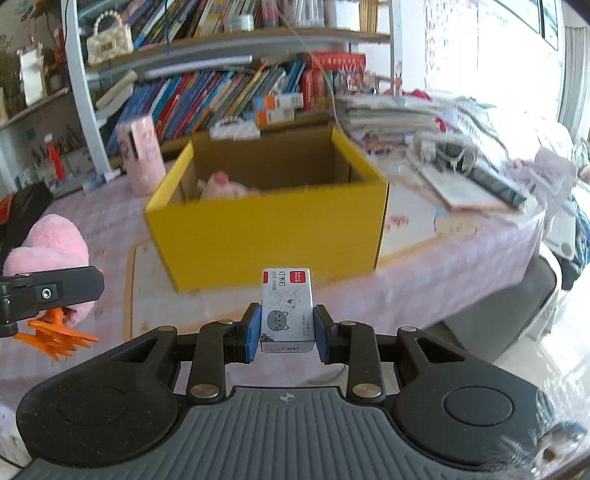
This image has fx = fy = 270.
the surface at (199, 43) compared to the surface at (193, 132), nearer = the surface at (199, 43)
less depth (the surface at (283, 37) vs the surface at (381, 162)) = the surface at (381, 162)
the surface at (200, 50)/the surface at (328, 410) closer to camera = the surface at (328, 410)
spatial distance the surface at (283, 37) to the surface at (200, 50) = 0.251 meters
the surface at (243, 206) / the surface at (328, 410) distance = 0.211 meters
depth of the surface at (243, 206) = 0.244 meters
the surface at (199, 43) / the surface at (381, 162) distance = 0.568 meters
